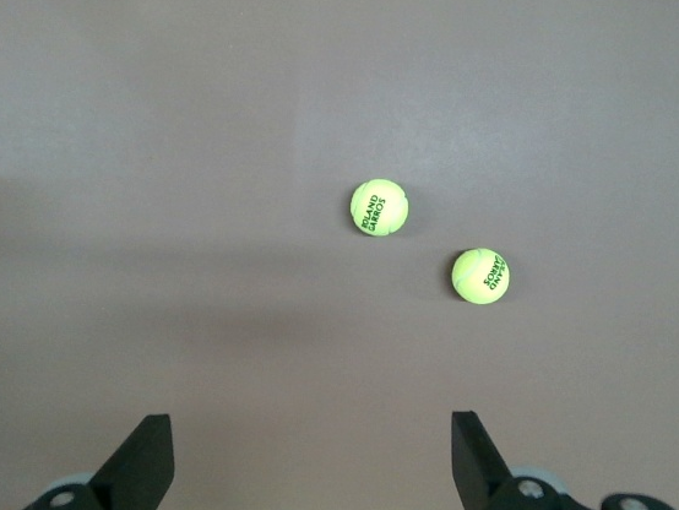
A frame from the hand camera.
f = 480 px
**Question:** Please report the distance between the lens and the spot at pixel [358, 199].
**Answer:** 55.4 cm.

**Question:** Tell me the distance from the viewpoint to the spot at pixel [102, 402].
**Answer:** 65.9 cm.

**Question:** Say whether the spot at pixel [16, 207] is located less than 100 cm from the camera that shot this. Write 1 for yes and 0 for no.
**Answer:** 1

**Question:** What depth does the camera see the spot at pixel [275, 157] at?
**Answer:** 60.0 cm.

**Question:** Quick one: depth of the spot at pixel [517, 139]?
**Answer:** 58.6 cm.

